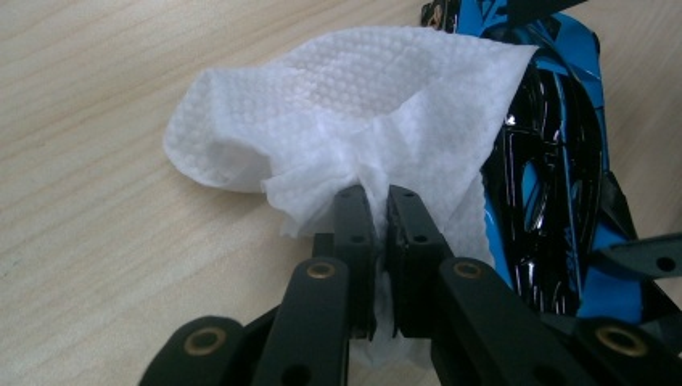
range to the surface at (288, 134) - 10 cm
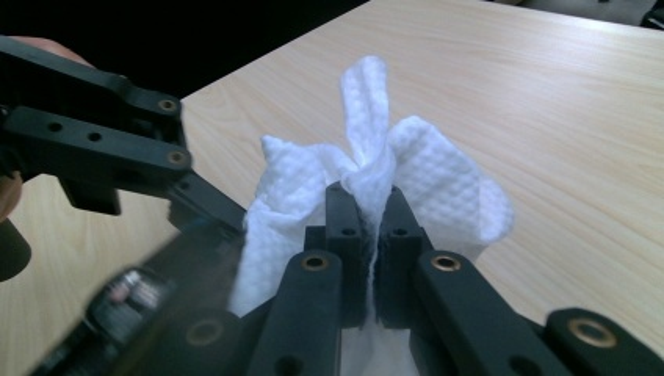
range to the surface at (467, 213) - 10 cm
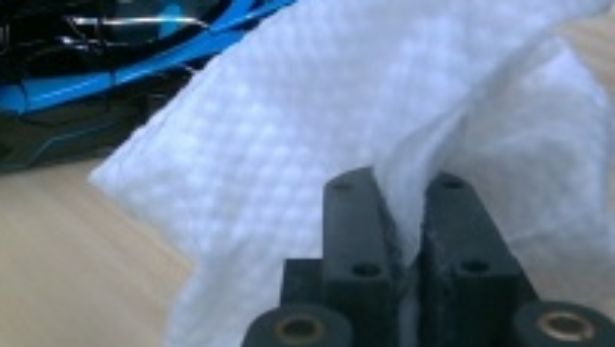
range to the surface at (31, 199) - 18 cm
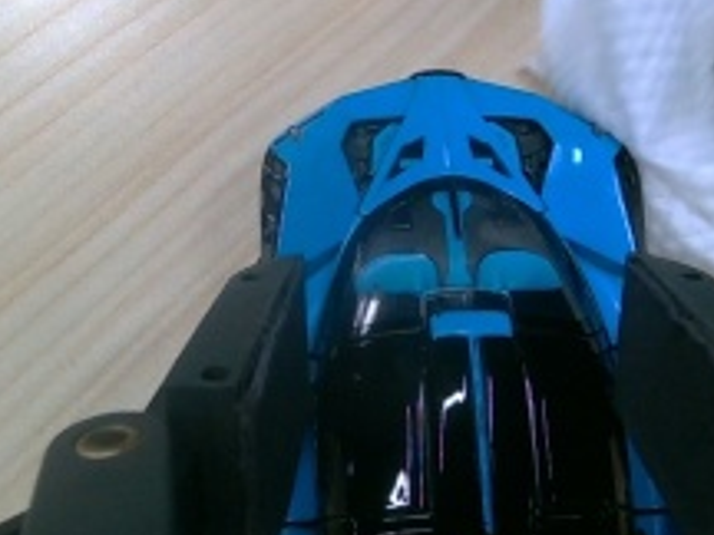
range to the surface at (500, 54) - 17 cm
